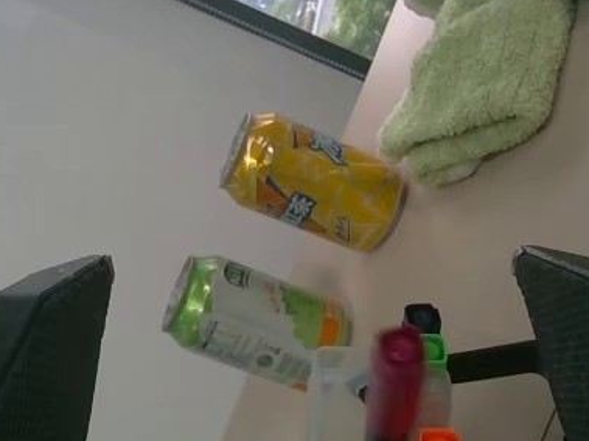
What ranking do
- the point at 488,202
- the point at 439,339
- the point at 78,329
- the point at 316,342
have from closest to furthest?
the point at 78,329, the point at 439,339, the point at 488,202, the point at 316,342

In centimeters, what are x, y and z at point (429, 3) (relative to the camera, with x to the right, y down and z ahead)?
(8.1, -13.1, 37.4)

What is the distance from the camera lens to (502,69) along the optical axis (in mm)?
266

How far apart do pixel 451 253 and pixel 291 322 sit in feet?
0.346

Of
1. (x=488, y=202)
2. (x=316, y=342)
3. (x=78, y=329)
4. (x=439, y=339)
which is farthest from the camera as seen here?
(x=316, y=342)

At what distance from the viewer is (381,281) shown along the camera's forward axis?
364 mm

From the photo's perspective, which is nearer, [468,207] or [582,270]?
[582,270]

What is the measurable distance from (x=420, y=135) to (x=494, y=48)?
5.3 cm

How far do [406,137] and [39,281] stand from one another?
0.258 m

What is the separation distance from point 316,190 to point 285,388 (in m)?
0.165

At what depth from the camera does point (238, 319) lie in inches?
13.77

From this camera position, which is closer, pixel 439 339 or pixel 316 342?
pixel 439 339

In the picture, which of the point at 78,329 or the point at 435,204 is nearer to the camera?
the point at 78,329

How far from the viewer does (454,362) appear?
175 mm

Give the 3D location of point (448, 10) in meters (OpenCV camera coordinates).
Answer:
(0.075, -0.104, 0.305)

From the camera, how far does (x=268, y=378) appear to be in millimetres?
371

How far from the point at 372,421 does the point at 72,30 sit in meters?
0.616

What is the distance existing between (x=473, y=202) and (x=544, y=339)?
205 mm

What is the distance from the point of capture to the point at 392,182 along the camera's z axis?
370 millimetres

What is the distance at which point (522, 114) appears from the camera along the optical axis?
260 mm

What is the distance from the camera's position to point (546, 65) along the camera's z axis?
259 millimetres

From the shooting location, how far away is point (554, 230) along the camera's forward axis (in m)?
0.236

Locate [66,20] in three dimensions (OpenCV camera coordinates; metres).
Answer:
(-0.246, -0.216, 0.642)
